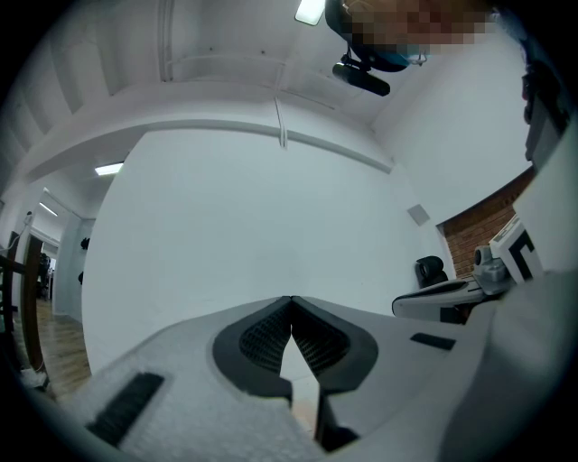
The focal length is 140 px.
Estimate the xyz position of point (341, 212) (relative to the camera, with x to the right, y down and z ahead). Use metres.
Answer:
(0.302, -0.104, 0.748)

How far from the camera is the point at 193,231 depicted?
470 millimetres

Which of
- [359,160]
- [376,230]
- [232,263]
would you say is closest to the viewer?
[232,263]

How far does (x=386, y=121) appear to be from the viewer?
1.334 m

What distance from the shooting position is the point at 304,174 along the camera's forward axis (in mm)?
777

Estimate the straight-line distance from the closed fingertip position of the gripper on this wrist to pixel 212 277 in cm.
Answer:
44.4

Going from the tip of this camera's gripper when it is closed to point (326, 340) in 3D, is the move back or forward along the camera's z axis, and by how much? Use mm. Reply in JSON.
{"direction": "back", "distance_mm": 43}

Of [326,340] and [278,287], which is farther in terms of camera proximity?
[278,287]

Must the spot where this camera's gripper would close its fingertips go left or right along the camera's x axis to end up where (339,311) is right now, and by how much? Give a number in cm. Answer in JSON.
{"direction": "right", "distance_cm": 2.6}

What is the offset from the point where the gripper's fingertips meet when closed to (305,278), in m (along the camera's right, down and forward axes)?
(0.060, 0.143, 0.429)

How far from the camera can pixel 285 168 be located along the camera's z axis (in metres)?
0.748

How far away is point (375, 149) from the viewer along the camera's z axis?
1.259 meters

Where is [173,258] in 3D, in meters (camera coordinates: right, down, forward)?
(-0.425, 0.103, 0.409)

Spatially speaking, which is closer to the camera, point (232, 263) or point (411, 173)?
point (232, 263)

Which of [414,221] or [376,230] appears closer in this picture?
[376,230]

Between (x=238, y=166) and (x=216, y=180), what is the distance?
0.145m

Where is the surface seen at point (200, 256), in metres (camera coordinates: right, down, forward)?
(-0.325, 0.097, 0.447)

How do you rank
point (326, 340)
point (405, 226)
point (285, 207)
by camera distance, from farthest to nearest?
point (405, 226), point (285, 207), point (326, 340)

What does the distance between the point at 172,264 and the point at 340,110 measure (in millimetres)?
2305

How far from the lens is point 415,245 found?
916mm

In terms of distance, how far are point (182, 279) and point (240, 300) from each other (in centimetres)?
22.2

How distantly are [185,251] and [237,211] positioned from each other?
0.260m

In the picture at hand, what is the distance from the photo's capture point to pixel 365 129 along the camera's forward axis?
147.2 cm

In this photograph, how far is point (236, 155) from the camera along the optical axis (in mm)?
679

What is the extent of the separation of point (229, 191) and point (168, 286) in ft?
1.513

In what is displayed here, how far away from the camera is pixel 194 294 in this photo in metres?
0.392

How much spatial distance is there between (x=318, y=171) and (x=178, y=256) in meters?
0.867
